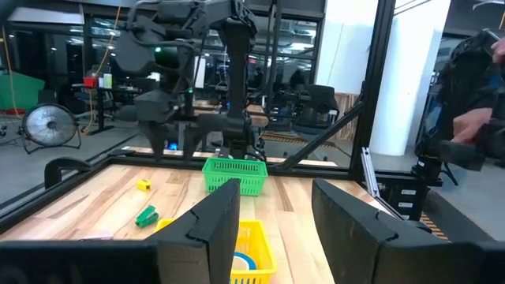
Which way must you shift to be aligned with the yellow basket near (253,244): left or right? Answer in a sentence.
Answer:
Relative to my fingers, the yellow basket near (253,244) is on my left.
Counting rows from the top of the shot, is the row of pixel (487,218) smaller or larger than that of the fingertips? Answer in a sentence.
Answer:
The row number is larger for pixel (487,218).
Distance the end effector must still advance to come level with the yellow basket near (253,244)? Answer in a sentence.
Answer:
The forward offset of the yellow basket near (253,244) from the gripper's fingertips along the approach axis is 21.5 centimetres.
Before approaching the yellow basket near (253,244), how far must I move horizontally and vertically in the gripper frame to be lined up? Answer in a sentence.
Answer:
To line the gripper up with the yellow basket near (253,244) in its own frame, it should move 1.2 centimetres left and 22.0 centimetres down.
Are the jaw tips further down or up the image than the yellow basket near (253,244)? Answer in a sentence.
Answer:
The jaw tips are further up in the image.
